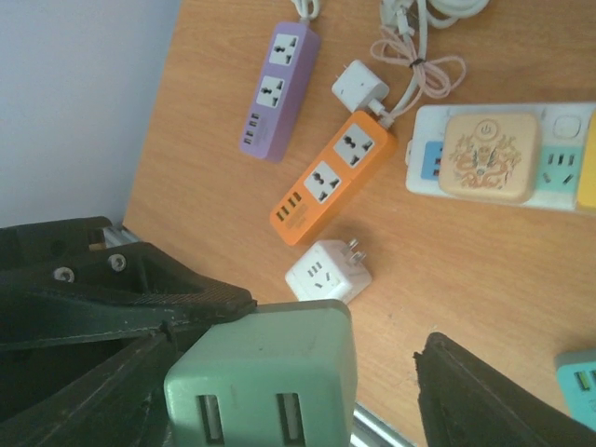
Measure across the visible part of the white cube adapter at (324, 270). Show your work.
Physical size: about 8.0 cm
Opposite edges: (290, 269), (369, 273)
Size in the image = sqrt((369 - 290)^2 + (273 - 269)^2) = 79 px
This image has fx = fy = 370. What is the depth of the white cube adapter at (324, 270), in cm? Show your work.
Distance = focal length * physical size / size in the image = 370 * 8.0 / 79 = 37.5 cm
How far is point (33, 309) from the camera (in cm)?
11.1
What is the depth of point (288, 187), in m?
0.446
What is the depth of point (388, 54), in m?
0.379
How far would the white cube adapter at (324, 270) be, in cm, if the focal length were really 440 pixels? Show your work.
Distance = focal length * physical size / size in the image = 440 * 8.0 / 79 = 44.6 cm
